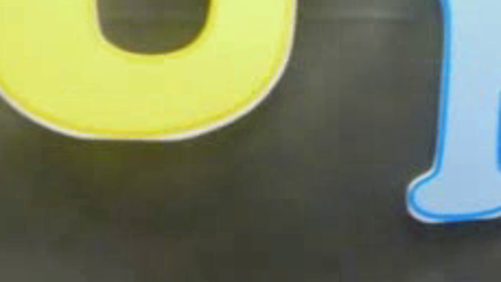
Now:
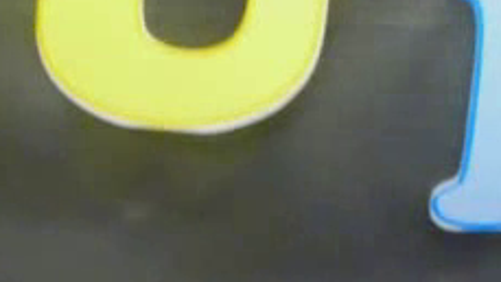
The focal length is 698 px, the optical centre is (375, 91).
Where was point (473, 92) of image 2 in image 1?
[444, 83]
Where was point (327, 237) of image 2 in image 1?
[307, 241]
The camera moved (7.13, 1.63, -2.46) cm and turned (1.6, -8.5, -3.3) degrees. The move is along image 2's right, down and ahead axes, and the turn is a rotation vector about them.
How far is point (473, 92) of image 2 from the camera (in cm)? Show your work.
Match in image 1: (444, 83)
Lens distortion: small
With the camera's turn undone = (444, 83) rotated by (-1.6, 8.5, 3.3) degrees = (551, 110)
Disparity in x = 551 - 473 = 78 px
Pixels from centre = 551 - 375 = 176 px
Depth = (focal length * move right - pixels from centre * move ahead) / disparity = (698 * 7.13 - 176 * (-2.46)) / 78 = (4976.74 - (-432.96)) / 78 = 5409.7 / 78 = 69.4 cm
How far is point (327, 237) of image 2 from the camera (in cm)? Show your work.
Match in image 1: (307, 241)
Lens distortion: too large to triangulate
Estimated depth: about 69.0 cm
